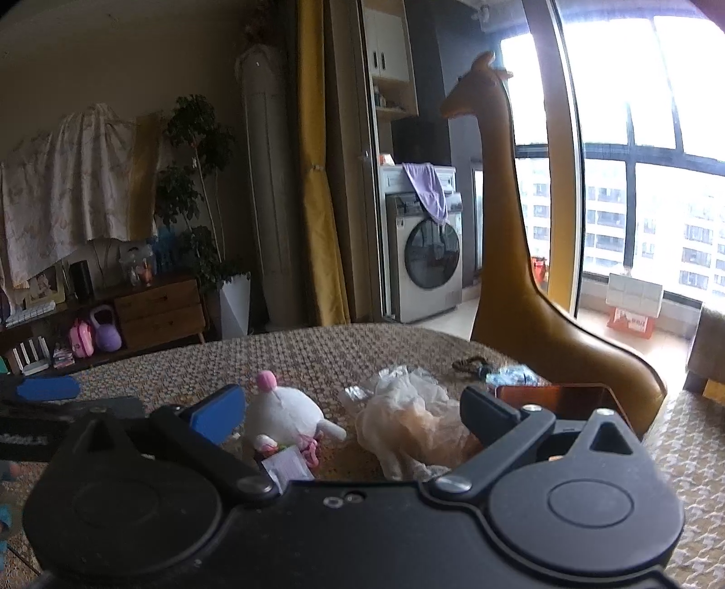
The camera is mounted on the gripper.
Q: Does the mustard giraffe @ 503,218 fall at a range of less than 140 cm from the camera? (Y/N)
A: Y.
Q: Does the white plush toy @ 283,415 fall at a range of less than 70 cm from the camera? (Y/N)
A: Y.
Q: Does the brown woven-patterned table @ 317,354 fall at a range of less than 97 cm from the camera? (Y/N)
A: Y.
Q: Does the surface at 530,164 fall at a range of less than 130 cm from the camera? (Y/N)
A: N.
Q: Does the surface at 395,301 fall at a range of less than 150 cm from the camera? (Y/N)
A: N.
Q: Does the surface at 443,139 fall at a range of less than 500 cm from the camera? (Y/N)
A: Y.
